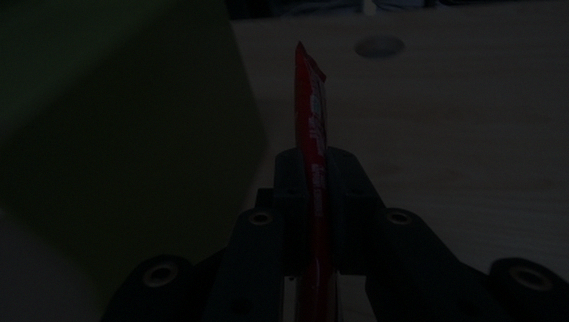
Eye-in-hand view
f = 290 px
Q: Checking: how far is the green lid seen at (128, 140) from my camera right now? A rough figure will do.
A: approx. 10 cm
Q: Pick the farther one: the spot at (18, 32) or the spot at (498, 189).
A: the spot at (498, 189)
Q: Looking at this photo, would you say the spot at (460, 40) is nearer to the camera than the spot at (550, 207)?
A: no
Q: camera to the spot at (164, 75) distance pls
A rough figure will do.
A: approx. 12 cm
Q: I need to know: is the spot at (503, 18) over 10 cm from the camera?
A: yes
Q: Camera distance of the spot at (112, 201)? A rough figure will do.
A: approx. 10 cm
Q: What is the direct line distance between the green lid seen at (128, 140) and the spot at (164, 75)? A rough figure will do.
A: approx. 3 cm
